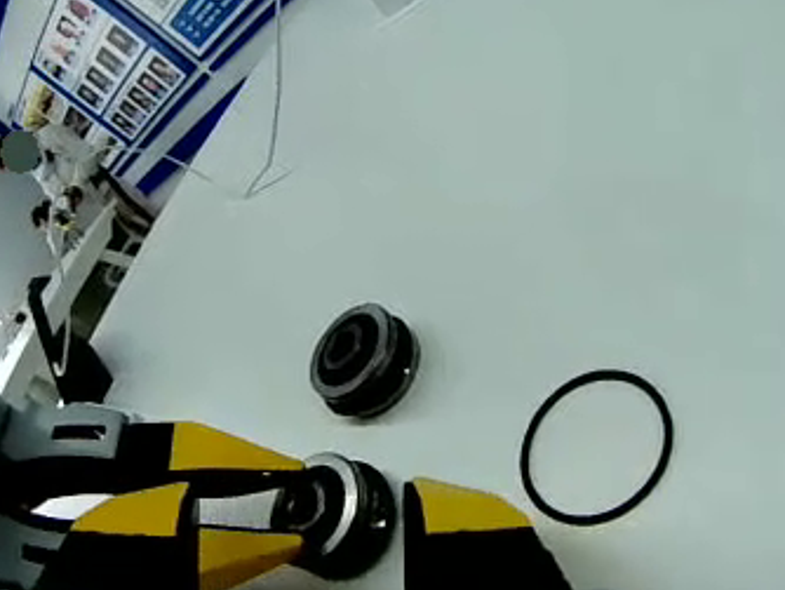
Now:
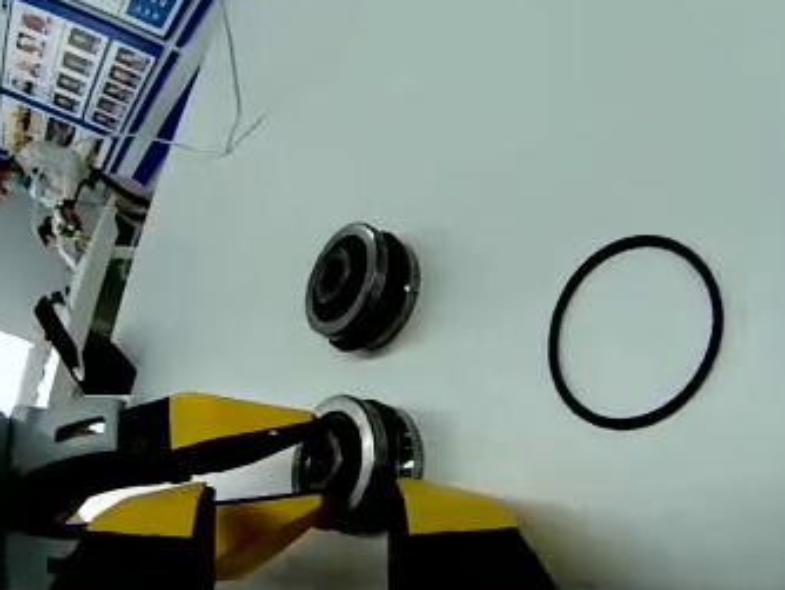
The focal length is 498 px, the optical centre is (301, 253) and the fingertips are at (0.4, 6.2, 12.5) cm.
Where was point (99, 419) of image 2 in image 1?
[100, 427]
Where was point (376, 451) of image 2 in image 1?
[357, 507]
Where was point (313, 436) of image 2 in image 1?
[299, 483]
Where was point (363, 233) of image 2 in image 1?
[377, 315]
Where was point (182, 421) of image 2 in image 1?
[182, 447]
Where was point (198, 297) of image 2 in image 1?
[194, 328]
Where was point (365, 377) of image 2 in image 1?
[352, 440]
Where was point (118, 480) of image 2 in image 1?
[106, 485]
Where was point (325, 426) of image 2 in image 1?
[312, 477]
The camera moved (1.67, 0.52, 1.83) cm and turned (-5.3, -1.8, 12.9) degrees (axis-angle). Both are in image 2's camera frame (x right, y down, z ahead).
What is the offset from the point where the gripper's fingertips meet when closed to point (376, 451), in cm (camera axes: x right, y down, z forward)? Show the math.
Same point in image 1: (357, 507)
Lens distortion: too large to triangulate
Estimated depth ≈ 12.4 cm
Right of the camera ≈ 2.0 cm
Down from the camera ≈ 5.3 cm
From the fingertips = (right, down, depth) − fingertips = (2.0, 5.3, 12.4) − (0.4, 6.2, 12.5) = (1.6, -0.9, -0.1) cm
If I closed now, would that point be between the fingertips? yes
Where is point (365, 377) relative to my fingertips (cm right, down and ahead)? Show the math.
Same point in image 1: (352, 440)
Lens distortion: too large to triangulate
Estimated depth ≈ 16.8 cm
Right of the camera = (x − centre x) × depth / focal length = (365 − 301) × 16.8 / 498 = 2.2 cm
Down from the camera = (y − centre y) × depth / focal length = (377 − 253) × 16.8 / 498 = 4.2 cm
From the fingertips = (right, down, depth) − fingertips = (2.2, 4.2, 16.8) − (0.4, 6.2, 12.5) = (1.8, -2.0, 4.3) cm
If I closed now, would that point be between the fingertips? no
